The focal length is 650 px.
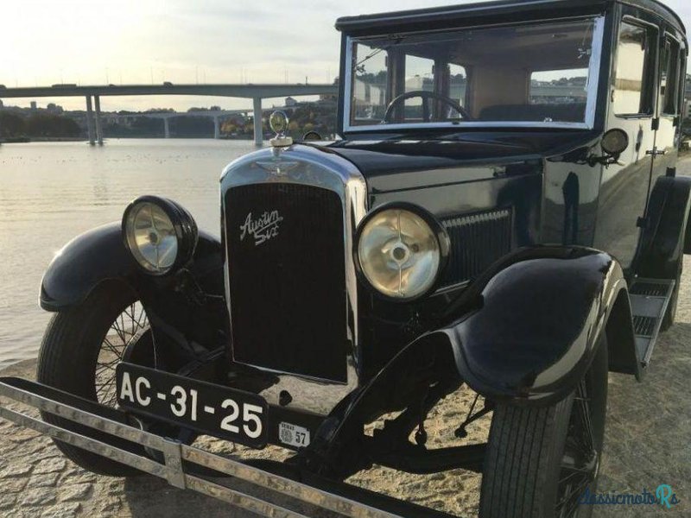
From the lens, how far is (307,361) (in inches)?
90.5

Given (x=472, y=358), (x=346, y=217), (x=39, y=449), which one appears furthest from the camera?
(x=39, y=449)

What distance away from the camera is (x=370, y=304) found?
87.9 inches

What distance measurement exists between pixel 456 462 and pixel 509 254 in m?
0.71

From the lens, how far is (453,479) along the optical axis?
2.83m

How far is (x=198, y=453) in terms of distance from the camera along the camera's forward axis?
1.88m

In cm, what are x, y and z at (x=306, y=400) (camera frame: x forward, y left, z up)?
(230, 14, -50)

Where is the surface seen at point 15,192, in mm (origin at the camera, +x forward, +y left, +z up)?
(16984, 8694, 1762)

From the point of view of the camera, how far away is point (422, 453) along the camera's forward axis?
216cm

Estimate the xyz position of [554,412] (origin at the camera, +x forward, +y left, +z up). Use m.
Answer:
(1.77, -0.57, -0.42)

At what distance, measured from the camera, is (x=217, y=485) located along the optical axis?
1908 millimetres

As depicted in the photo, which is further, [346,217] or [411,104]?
[411,104]

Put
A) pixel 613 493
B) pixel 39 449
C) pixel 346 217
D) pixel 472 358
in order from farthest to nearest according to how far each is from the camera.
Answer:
pixel 39 449 > pixel 613 493 > pixel 346 217 > pixel 472 358

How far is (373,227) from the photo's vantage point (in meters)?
1.95

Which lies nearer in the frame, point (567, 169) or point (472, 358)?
point (472, 358)

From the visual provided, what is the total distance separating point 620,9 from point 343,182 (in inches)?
68.2

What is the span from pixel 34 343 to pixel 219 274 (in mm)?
2894

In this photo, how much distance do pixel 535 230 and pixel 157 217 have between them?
5.28ft

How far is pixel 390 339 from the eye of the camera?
2303 mm

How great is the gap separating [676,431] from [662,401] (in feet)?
1.26

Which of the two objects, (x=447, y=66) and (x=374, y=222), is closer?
(x=374, y=222)

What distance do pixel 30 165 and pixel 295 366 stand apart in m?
32.8

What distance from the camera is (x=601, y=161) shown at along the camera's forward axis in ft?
9.91
